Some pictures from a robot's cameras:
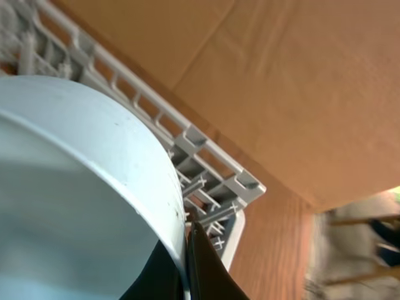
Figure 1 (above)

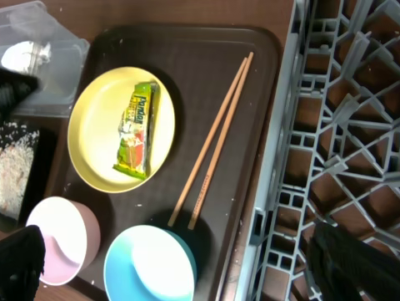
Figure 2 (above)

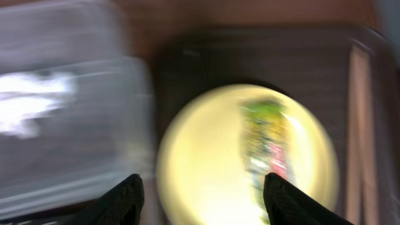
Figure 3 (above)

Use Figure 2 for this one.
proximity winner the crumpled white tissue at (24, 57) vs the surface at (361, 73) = the surface at (361, 73)
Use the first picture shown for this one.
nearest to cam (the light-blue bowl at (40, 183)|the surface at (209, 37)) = the light-blue bowl at (40, 183)
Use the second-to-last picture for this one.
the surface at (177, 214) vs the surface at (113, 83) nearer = the surface at (177, 214)
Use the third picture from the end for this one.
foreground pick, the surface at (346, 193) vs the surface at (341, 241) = the surface at (346, 193)
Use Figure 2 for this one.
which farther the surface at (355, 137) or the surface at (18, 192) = the surface at (18, 192)
